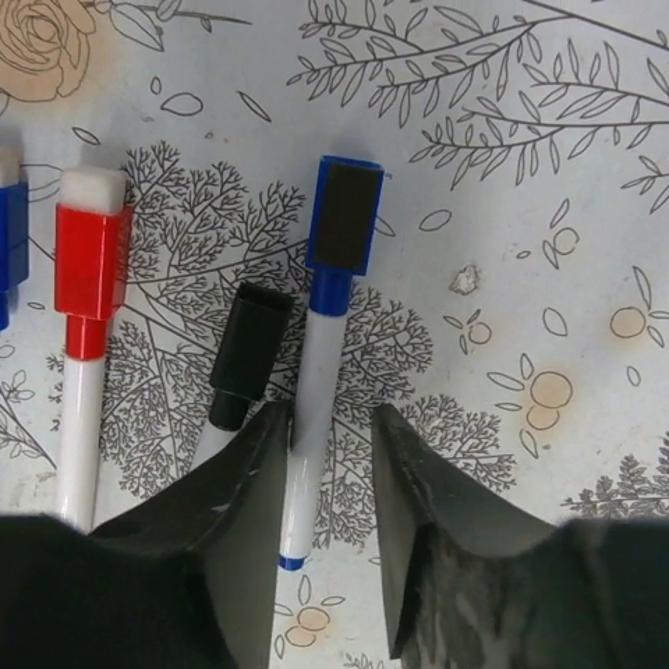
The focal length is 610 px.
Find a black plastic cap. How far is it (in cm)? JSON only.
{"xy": [259, 312], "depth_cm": 13.1}
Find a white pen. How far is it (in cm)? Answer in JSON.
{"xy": [350, 177], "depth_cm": 11.9}
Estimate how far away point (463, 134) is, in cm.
12.8
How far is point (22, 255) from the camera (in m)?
0.13
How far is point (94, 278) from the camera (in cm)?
12.8
